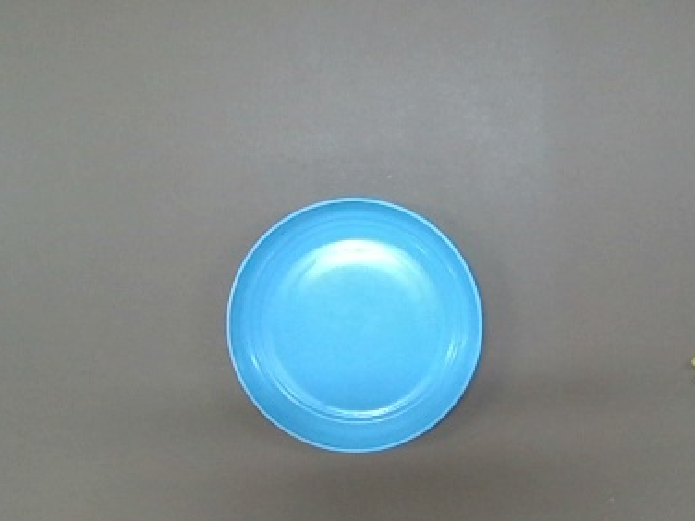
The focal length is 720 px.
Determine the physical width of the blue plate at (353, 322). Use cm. 19.9 cm.
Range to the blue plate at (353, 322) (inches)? 22.5 in.
